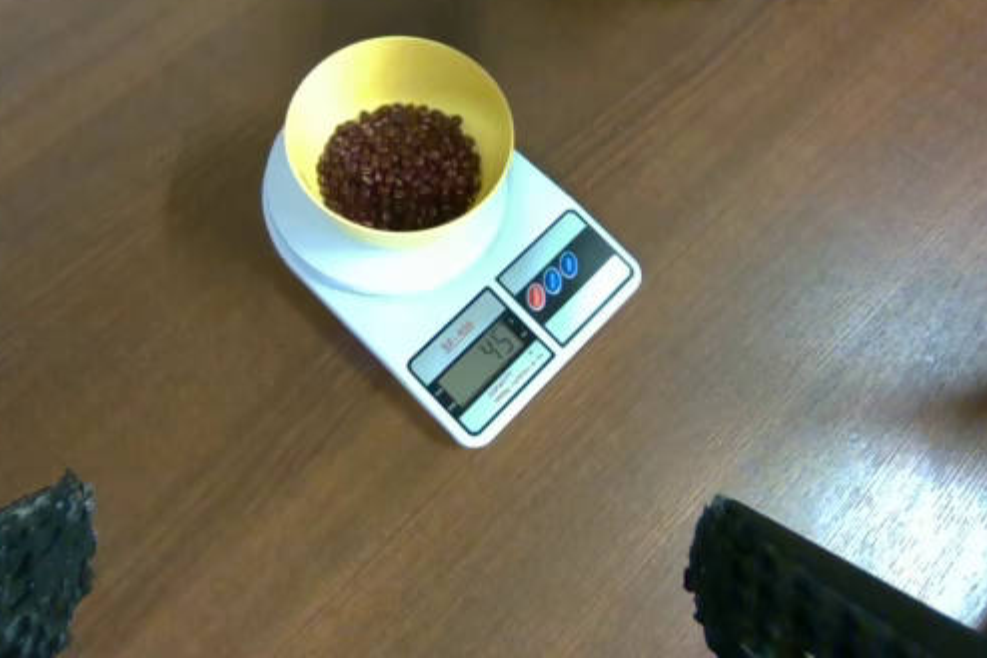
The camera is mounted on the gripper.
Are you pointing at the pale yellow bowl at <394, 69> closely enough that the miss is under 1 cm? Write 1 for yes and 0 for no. 0
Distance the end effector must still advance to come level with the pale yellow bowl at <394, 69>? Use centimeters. 32.2
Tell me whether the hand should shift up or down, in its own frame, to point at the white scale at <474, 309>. down
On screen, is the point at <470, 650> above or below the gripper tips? below
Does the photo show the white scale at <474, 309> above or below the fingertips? above
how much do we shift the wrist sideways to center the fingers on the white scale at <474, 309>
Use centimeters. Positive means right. 4.1
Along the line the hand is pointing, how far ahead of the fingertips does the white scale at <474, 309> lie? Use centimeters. 26.2
